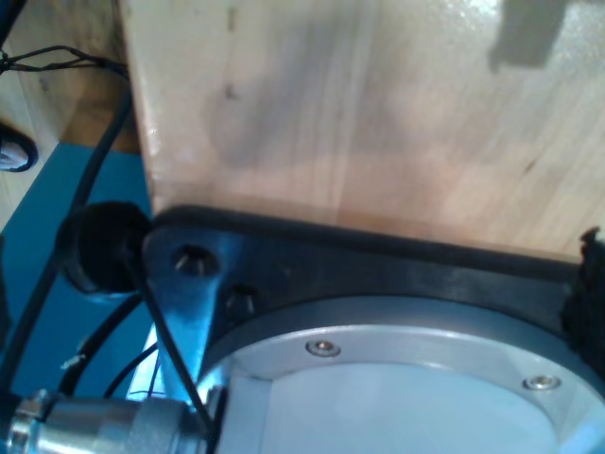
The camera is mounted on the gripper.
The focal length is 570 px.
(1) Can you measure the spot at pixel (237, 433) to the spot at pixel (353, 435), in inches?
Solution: 1.2
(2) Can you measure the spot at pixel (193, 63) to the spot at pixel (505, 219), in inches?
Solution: 2.8
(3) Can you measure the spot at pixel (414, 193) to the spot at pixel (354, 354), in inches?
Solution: 1.8
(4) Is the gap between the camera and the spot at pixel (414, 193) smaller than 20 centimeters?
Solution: Yep
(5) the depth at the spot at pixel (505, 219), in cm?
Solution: 12.1
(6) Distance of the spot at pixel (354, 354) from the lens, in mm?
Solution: 140
